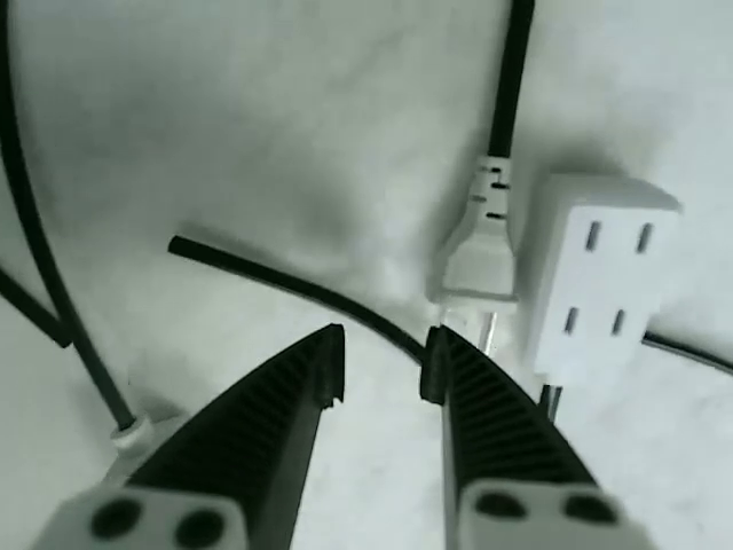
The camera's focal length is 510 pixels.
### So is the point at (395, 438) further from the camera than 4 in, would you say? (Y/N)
Y

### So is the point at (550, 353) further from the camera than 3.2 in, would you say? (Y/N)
Y

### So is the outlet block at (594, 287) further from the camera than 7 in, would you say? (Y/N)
N

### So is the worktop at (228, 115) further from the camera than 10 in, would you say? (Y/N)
N

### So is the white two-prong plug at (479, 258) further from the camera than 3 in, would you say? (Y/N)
Y

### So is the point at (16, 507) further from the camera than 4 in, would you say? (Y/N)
Y

